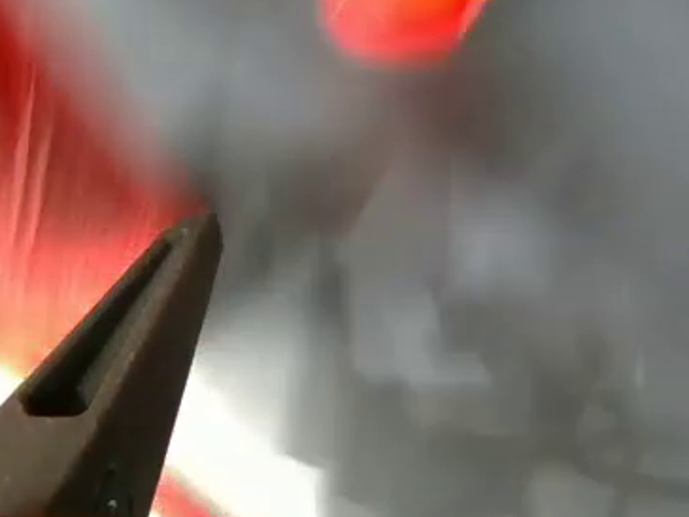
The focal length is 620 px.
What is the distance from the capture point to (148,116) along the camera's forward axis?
0.261m

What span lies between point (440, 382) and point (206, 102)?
0.149 m

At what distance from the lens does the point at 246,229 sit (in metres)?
0.240

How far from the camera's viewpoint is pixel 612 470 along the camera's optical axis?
205 millimetres

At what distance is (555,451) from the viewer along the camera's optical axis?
208 mm

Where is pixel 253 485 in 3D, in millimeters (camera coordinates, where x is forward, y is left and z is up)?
(206, 29, -74)

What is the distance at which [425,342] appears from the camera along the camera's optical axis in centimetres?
22.3

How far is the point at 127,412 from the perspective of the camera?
8.4 cm

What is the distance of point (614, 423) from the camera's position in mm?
211

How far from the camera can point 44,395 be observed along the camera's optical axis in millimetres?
82

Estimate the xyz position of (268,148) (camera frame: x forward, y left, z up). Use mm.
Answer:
(253, 29, 45)

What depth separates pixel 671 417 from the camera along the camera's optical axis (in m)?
0.212

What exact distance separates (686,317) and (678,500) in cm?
6.9

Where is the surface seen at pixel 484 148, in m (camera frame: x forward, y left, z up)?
(0.254, -0.060, 0.047)

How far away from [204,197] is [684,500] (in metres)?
0.207

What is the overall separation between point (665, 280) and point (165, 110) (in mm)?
215

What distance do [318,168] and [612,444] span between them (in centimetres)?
15.2

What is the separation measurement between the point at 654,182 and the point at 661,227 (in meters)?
0.021
